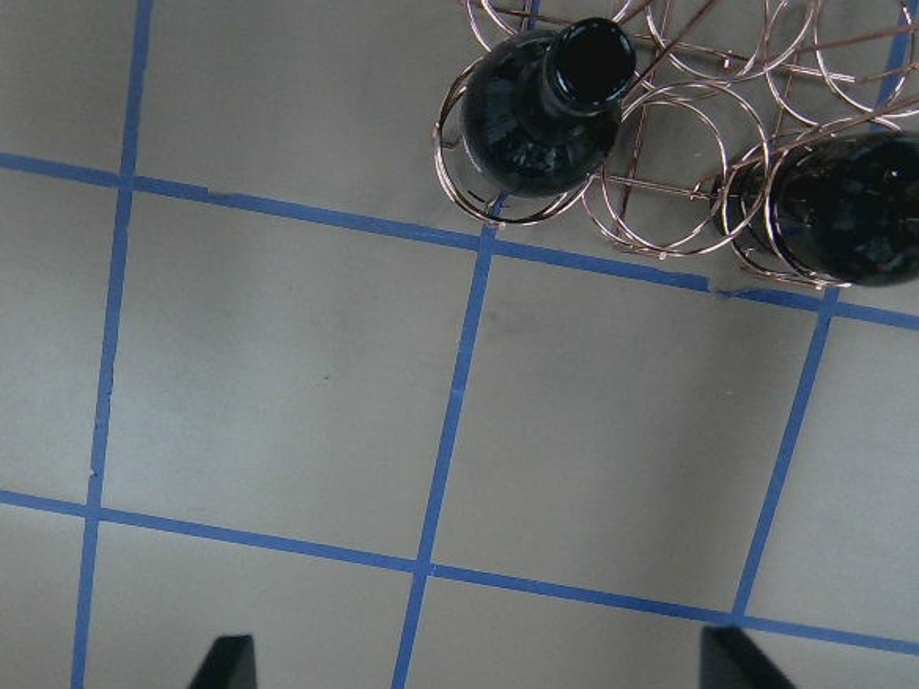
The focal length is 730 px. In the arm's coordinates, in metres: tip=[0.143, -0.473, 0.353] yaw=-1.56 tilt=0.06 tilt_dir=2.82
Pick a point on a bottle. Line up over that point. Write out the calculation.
Bottle: at (570, 70)
Where the gripper would land: (447, 387)
Gap right in the image ≈ 0.036 m
Gap up in the image ≈ 0.144 m
Image right, in the arm's axes = (cos(yaw), sin(yaw)) = (cos(-1.56), sin(-1.56)) = (0.011, -1.000)
Image up, in the arm's axes = (-sin(yaw), cos(yaw)) = (1.000, 0.011)
Move = gap right × image right + gap up × image up = 0.036 × (0.011, -1.000) + 0.144 × (1.000, 0.011) = (0.144, -0.034) m
Goal = tip + move = (0.143, -0.473) + (0.144, -0.034) = (0.287, -0.507) m
Length of the move = √(0.144² + (-0.034)²) = 0.148 m
Already lined up (within 0.02 m)? 0.148 ≥ 0.02, so no
